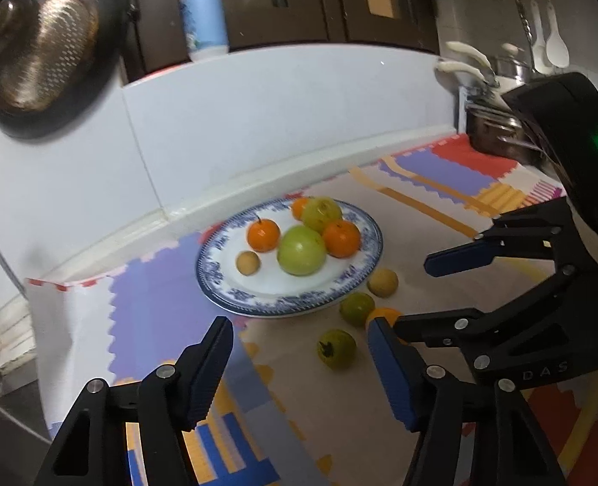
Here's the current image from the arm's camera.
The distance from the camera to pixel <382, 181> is 432 mm.
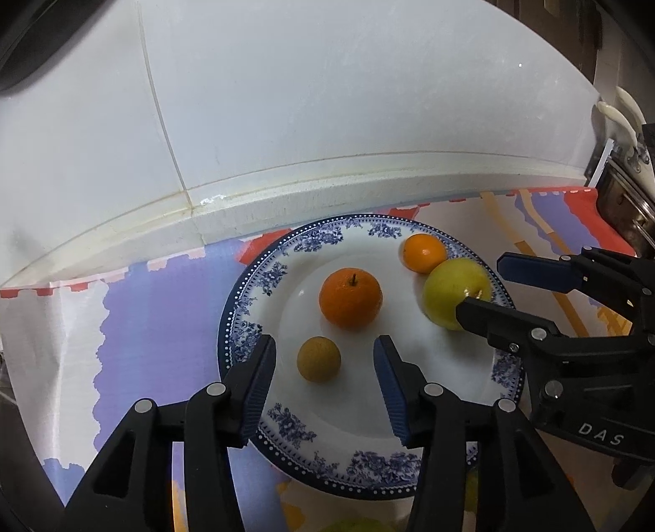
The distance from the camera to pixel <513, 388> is 125 mm.
